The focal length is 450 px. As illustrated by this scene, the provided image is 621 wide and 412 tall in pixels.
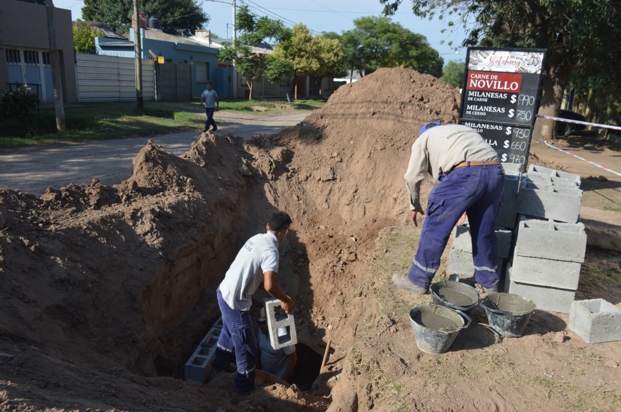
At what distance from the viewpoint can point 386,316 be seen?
14.5 ft

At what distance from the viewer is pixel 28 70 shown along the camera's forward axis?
17.0 metres

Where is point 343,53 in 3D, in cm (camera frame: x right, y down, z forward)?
(239, -1111, 3297)

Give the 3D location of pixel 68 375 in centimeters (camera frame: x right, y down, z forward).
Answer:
(-175, 123, 329)

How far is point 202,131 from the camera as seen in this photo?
1605 centimetres

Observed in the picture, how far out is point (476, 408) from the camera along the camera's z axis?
329cm

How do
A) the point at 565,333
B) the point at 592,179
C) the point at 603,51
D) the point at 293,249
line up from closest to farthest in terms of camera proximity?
the point at 565,333 < the point at 293,249 < the point at 592,179 < the point at 603,51

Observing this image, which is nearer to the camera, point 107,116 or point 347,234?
point 347,234

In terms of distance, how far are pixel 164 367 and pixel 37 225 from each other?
207cm

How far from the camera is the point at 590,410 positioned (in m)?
3.26

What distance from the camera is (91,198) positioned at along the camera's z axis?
18.5ft

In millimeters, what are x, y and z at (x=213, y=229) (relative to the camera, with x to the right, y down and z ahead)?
(-1417, 340, 6645)

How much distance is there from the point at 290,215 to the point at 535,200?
4413mm

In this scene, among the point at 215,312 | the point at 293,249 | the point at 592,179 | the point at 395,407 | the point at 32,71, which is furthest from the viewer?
the point at 32,71

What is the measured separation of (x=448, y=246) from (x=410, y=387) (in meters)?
3.17

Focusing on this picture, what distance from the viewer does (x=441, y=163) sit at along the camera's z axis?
4520 millimetres

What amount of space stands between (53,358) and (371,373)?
100 inches

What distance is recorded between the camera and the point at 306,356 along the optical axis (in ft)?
20.4

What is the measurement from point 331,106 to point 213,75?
71.2 ft

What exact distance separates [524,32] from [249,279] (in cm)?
1405

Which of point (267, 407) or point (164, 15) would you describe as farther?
point (164, 15)

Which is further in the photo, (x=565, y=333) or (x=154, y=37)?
(x=154, y=37)

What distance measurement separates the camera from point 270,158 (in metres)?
8.72
